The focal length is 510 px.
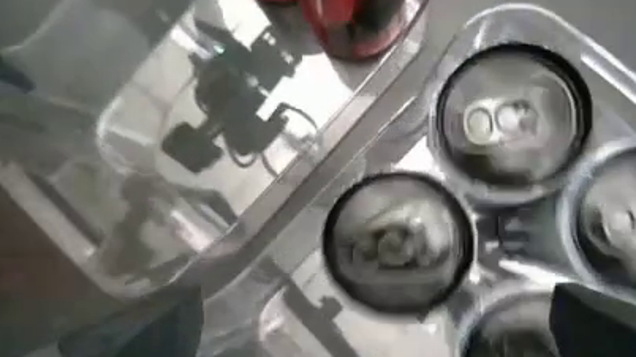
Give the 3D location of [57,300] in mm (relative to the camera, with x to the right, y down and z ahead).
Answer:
(-193, 91, 377)

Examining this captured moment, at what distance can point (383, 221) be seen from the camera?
183mm

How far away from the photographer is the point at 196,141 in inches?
14.54

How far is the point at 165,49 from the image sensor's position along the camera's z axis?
38.2 centimetres

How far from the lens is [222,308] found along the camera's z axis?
353 mm

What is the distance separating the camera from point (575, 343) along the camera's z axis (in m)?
0.094

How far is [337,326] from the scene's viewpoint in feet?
1.105

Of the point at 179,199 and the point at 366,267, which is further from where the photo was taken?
the point at 179,199

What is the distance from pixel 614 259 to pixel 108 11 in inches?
14.75

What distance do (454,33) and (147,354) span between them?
0.315 metres

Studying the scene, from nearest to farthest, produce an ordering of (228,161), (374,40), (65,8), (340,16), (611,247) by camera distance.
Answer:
(611,247) < (340,16) < (374,40) < (228,161) < (65,8)

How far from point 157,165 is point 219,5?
0.123 metres

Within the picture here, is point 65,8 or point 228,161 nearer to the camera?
point 228,161

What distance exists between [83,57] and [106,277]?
0.674 ft

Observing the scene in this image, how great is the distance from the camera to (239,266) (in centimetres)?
35.4

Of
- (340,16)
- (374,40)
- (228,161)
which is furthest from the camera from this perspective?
(228,161)

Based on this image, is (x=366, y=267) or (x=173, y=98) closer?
(x=366, y=267)

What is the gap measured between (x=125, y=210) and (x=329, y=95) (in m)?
0.170

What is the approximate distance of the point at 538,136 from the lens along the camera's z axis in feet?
0.576

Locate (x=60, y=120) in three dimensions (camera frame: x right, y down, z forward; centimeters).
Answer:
(-19.4, -4.3, 39.3)

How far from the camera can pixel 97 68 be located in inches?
15.38

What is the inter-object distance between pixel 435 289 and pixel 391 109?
7.48 inches

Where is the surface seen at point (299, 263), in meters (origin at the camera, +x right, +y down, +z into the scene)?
(-0.012, 0.058, 0.346)
